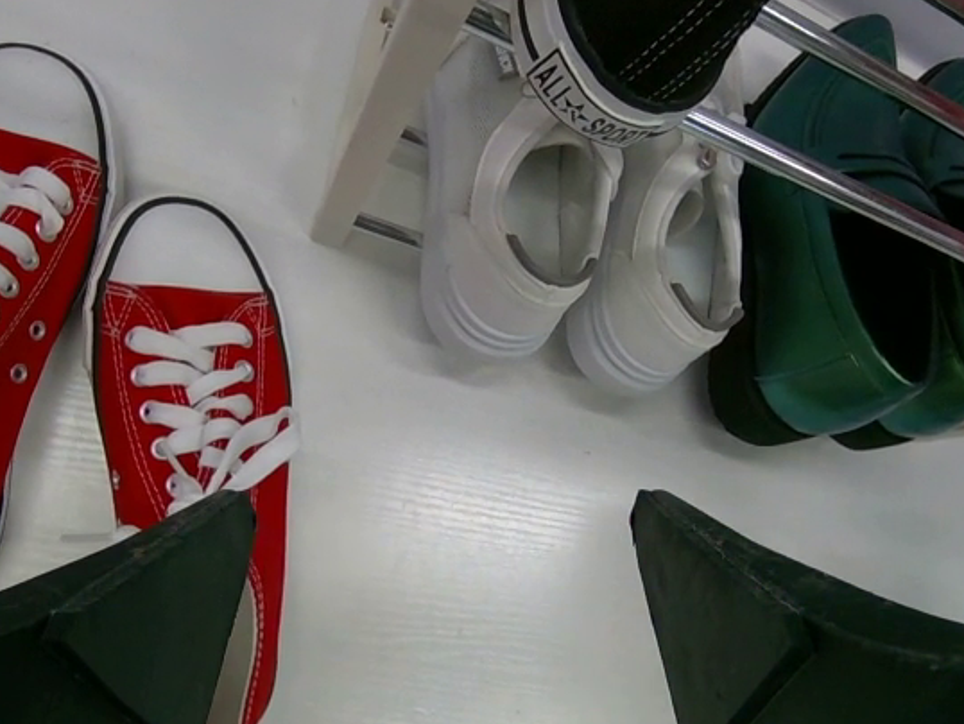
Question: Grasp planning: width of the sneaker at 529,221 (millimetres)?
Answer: 91 millimetres

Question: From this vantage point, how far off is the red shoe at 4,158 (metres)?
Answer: 0.288 metres

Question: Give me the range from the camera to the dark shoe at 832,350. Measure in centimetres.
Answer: 35.2 centimetres

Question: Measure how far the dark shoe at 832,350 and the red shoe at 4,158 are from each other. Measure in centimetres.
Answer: 38.9 centimetres

